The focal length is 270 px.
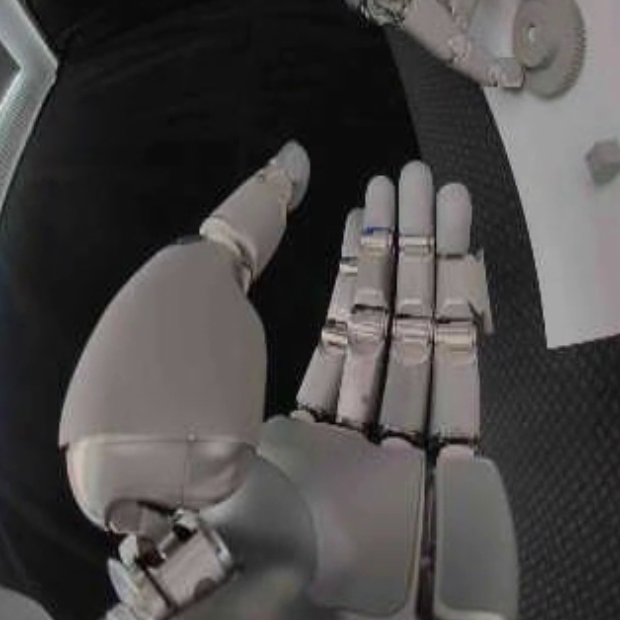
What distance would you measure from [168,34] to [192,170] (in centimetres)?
77.8

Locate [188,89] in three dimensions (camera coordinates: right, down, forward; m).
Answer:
(-0.447, -0.652, 0.789)

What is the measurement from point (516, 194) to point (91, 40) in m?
1.94

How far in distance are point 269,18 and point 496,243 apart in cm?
113.4

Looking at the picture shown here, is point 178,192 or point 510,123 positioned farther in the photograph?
point 178,192

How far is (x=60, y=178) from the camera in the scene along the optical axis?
762 millimetres

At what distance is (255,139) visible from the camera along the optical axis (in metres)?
0.71

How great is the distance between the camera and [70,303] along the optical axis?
663 mm

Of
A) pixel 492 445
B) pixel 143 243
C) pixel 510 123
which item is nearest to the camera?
pixel 510 123

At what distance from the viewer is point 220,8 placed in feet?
2.85

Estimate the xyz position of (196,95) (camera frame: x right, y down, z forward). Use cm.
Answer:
(-40.4, -61.5, 77.9)

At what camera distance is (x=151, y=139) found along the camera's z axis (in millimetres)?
761

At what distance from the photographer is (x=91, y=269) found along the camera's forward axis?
0.68m

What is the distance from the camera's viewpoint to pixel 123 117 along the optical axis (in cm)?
79.4

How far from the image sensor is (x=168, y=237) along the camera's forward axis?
677 millimetres

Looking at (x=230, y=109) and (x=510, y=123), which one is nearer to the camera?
(x=510, y=123)

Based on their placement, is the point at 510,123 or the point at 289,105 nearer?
the point at 510,123

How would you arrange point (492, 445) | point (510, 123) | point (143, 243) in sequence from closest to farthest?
point (510, 123), point (492, 445), point (143, 243)

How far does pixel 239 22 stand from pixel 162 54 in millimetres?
375

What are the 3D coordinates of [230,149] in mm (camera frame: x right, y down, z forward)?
(-236, -384, 716)

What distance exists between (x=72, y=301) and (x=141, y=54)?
987mm

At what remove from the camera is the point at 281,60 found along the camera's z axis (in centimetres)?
76.1

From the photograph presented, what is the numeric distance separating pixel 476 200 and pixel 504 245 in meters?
0.06
